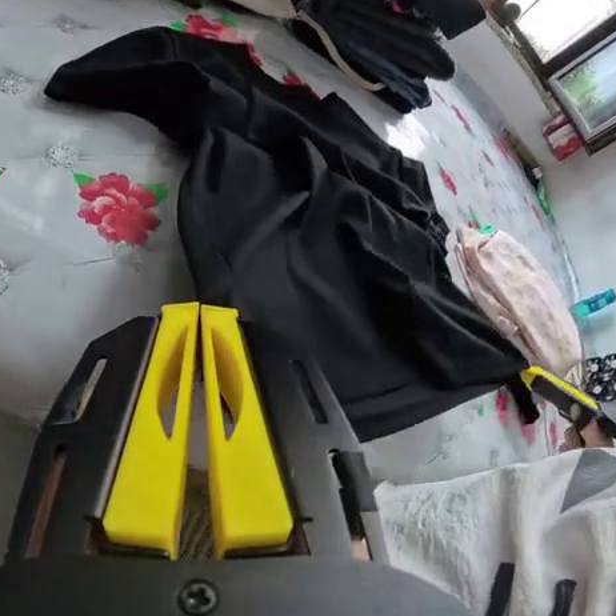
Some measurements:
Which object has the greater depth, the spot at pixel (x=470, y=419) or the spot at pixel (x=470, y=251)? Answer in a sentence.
Of the spot at pixel (x=470, y=419) and the spot at pixel (x=470, y=251), the camera is farther from the spot at pixel (x=470, y=251).
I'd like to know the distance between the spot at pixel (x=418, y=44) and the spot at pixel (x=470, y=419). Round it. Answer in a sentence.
The vector from the spot at pixel (x=418, y=44) to the spot at pixel (x=470, y=419) has a length of 76 centimeters.
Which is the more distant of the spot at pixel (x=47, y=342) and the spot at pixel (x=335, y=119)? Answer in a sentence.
Comparing the spot at pixel (x=47, y=342) with the spot at pixel (x=335, y=119), the object at greater depth is the spot at pixel (x=335, y=119).
